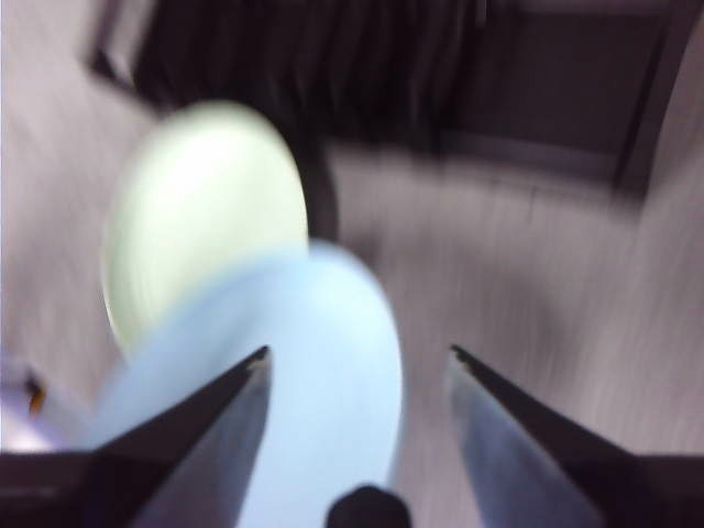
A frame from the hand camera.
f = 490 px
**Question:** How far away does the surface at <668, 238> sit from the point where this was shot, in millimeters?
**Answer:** about 270mm

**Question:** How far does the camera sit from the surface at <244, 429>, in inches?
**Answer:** about 4.1in

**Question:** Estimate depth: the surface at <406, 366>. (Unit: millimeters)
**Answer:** about 321mm

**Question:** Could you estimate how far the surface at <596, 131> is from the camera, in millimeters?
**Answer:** about 293mm

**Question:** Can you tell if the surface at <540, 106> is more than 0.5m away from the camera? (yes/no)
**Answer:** no

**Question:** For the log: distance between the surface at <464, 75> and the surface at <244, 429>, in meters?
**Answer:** about 0.280m

